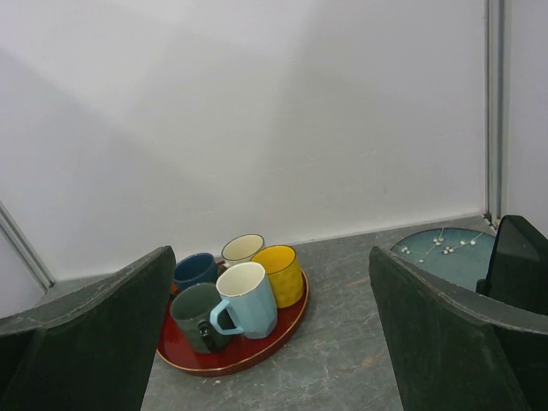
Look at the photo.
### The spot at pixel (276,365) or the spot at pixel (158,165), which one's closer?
The spot at pixel (276,365).

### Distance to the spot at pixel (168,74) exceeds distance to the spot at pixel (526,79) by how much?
Around 16.2 centimeters.

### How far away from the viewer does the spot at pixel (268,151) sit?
Around 75.7 centimeters.

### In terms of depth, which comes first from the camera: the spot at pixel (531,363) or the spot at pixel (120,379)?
The spot at pixel (531,363).

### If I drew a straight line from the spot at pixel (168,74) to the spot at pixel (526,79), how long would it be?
Around 64.6 centimeters.

